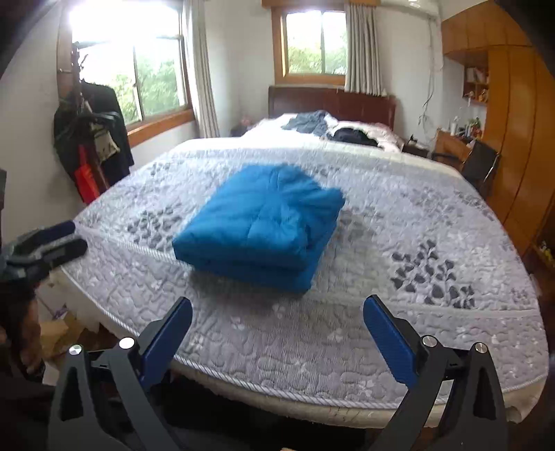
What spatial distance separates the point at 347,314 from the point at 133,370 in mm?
281

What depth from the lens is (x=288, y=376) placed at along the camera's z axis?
216 mm

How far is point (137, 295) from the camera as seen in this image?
307 mm

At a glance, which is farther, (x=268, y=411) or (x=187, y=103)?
(x=187, y=103)

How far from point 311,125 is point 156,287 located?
2.496 metres

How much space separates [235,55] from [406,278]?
3.587 meters

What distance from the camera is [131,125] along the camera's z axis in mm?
1388

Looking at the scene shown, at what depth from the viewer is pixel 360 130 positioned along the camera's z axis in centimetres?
103.1

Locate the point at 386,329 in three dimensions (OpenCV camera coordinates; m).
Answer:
(0.052, 0.044, 0.086)

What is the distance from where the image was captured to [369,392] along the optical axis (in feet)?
0.620

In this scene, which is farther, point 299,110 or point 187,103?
point 299,110

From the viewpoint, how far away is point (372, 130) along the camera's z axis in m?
2.164

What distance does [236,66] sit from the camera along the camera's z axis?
246.9 centimetres

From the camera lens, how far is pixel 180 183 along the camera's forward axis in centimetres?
62.0

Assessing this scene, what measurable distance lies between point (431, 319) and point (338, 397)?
0.188 metres

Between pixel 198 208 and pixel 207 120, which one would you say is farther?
pixel 207 120

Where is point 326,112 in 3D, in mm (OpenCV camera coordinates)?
(666, -1675, 2466)

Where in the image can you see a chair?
[482,166]
